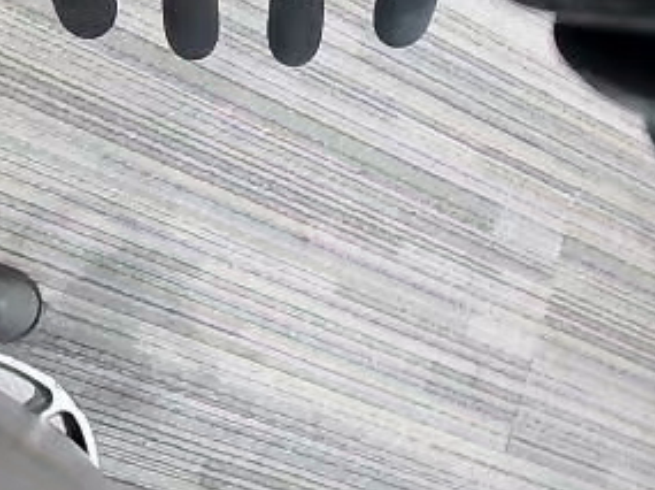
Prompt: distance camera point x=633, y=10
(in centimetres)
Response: 7cm

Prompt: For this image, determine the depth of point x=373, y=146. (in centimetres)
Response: 63cm

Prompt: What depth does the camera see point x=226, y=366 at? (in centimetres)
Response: 58cm

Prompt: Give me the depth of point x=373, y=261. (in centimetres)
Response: 63cm

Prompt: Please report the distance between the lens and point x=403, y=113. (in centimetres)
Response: 64cm

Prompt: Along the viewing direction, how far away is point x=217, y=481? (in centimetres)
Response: 58cm

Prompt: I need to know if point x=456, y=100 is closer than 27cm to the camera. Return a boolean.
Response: false

